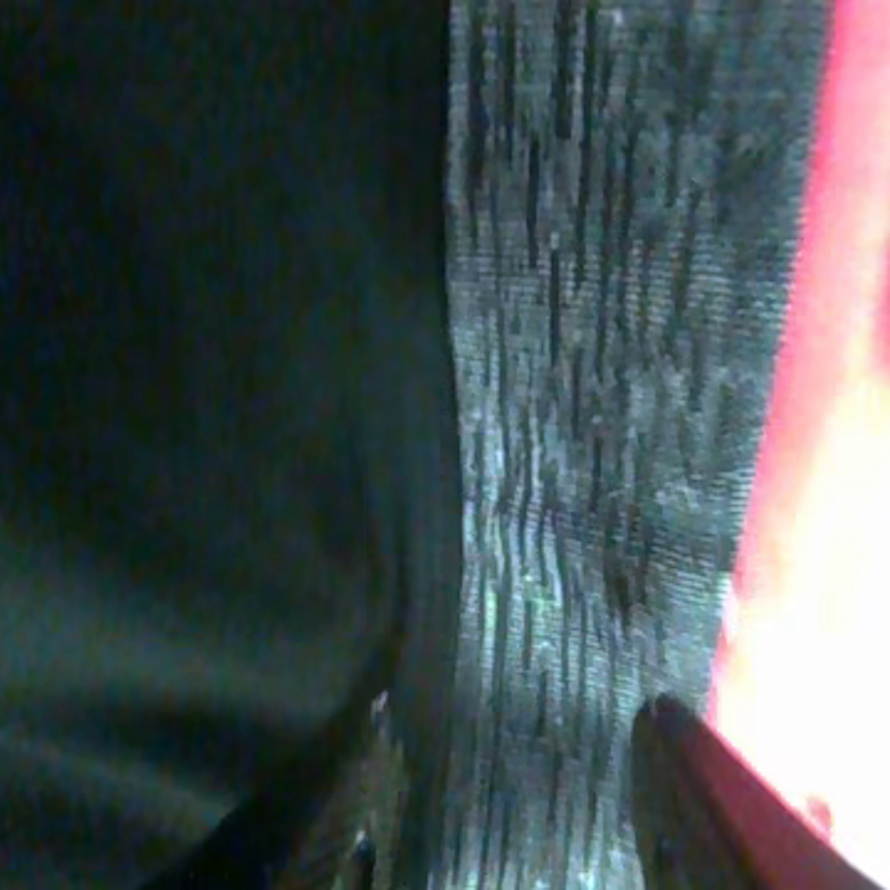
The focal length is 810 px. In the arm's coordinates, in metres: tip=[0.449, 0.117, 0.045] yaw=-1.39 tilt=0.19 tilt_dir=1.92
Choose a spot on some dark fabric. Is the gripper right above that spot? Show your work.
Dark fabric: at (92, 446)
Going straight down, the gripper lands at: (563, 534)
Gap right in the picture ≈ -0.075 m
Gap up in the picture ≈ 0.016 m
Picture right, in the arm's axes = (cos(yaw), sin(yaw)) = (cos(-1.39), sin(-1.39)) = (0.180, -0.984)
Picture up, in the arm's axes = (-sin(yaw), cos(yaw)) = (0.984, 0.180)
Move = gap right · picture right + gap up · picture up = -0.075 · (0.180, -0.984) + 0.016 · (0.984, 0.180) = (0.002, 0.077) m
New position = tip + move = (0.449, 0.117) + (0.002, 0.077) = (0.451, 0.194) m
Length of the move = √(0.002² + 0.077²) = 0.077 m
Lined up (within 0.02 m)? 0.077 ≥ 0.02, so no
